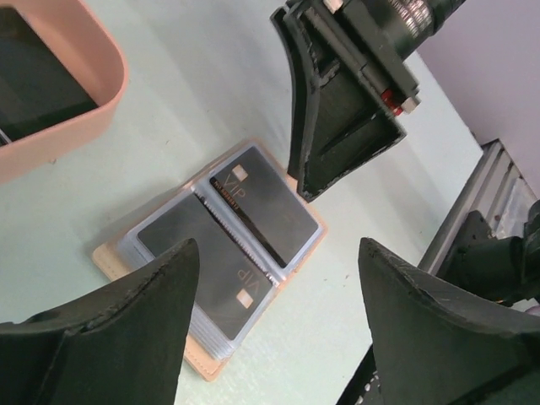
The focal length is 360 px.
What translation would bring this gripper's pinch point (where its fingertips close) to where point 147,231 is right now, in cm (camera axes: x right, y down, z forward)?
(-7.5, -0.1, 6.6)

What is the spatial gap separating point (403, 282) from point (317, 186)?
157 mm

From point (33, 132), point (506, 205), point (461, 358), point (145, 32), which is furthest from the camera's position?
point (506, 205)

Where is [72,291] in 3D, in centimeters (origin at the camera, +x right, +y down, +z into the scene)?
(-10.8, 4.9, 20.1)

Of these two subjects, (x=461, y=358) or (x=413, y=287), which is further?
(x=413, y=287)

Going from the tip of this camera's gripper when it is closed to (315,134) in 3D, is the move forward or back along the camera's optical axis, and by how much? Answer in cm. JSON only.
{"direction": "forward", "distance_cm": 8.1}

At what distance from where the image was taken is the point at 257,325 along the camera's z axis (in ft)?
0.829

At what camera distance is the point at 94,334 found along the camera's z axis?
67mm

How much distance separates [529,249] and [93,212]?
0.357 metres

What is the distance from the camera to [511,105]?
567 millimetres

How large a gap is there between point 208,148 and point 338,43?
0.419 feet

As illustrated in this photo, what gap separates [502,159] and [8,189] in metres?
0.652

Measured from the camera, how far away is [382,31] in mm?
202

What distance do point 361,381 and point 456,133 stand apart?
398mm

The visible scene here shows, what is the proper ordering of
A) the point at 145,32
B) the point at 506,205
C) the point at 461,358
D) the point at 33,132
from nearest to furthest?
the point at 461,358 → the point at 33,132 → the point at 145,32 → the point at 506,205

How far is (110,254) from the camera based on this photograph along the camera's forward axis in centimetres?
21.4

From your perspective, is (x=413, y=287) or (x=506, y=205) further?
(x=506, y=205)

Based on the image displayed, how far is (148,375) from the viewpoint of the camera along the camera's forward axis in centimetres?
9.4

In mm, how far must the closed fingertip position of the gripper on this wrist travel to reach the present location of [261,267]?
111

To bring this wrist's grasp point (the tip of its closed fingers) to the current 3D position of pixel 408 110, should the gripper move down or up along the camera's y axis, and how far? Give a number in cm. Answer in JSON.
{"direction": "up", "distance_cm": 7.5}

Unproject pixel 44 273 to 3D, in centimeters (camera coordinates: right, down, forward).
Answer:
(-12.1, 3.8, 19.7)

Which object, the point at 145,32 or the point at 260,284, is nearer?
the point at 260,284

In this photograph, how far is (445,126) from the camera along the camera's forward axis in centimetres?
51.3

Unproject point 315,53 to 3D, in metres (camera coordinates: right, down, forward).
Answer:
(0.026, -0.084, 0.203)

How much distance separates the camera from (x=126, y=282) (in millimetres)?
100

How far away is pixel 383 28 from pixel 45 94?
0.200 m

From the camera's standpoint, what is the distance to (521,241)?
34.9 centimetres
